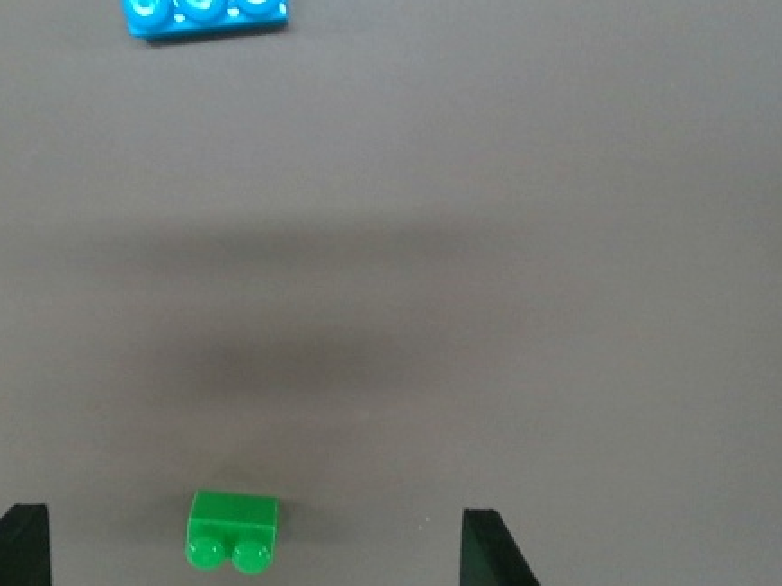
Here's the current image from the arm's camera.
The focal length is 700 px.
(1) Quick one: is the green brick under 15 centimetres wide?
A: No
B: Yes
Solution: B
